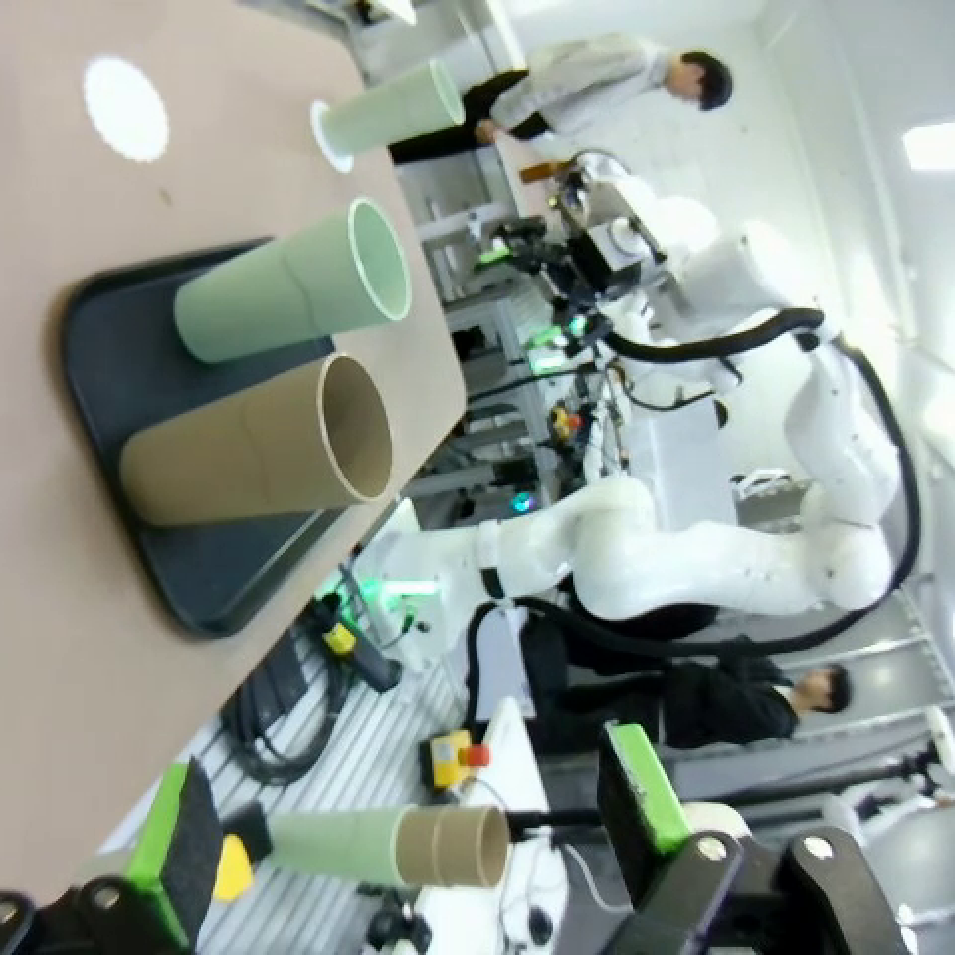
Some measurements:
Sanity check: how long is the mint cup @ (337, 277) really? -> Somewhere around 165 mm.
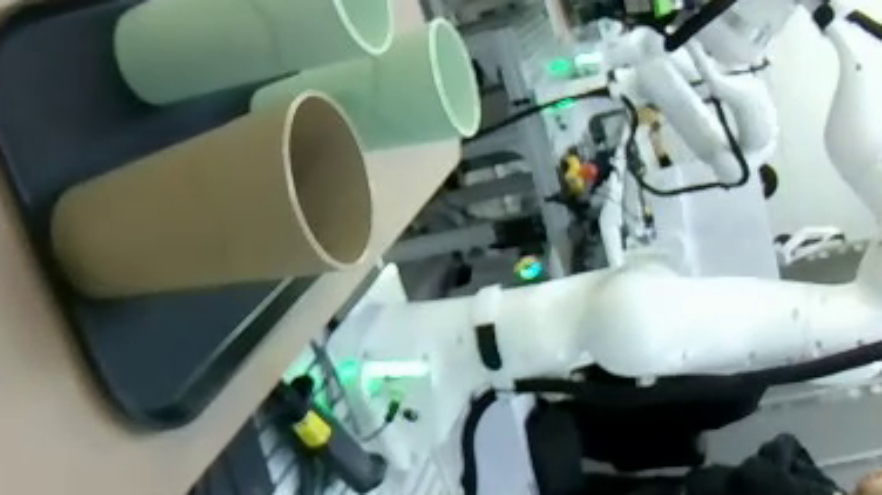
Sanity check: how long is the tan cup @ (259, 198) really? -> Somewhere around 163 mm.
